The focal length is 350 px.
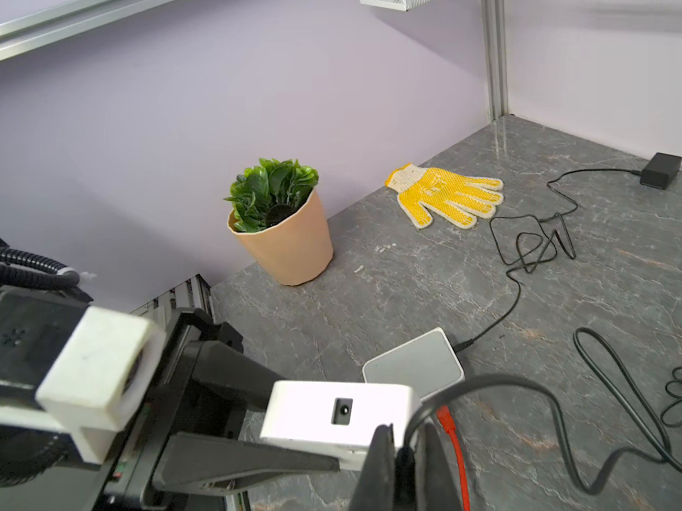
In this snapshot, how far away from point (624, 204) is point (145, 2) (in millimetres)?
690

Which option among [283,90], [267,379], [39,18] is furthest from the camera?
[283,90]

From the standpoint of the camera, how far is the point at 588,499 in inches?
10.61

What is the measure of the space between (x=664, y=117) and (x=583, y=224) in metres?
0.221

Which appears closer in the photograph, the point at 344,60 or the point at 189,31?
the point at 189,31

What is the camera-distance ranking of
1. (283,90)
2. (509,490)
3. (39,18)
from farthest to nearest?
1. (283,90)
2. (39,18)
3. (509,490)

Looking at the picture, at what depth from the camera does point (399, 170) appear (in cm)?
69.9

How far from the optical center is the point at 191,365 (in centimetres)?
20.8

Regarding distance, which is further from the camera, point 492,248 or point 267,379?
point 492,248

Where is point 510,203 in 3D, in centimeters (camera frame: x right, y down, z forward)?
(28.0, -8.0, 54.0)

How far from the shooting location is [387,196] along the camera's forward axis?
0.683 meters

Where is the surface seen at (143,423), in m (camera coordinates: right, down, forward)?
(-0.094, 0.076, 0.195)

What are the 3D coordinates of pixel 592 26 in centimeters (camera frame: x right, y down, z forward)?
(41.3, -35.4, 50.7)

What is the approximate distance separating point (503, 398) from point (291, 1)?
597 millimetres

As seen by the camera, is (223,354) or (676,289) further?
(676,289)

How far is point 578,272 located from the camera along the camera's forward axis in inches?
16.10

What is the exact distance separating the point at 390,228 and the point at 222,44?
0.364 meters

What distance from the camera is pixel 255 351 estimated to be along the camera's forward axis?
1.740ft

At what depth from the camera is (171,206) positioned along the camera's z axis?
2.098ft

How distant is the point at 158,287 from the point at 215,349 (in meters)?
0.556

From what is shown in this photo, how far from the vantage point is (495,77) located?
73.2 cm

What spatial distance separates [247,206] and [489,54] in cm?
58.9

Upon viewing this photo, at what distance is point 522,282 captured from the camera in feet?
1.418
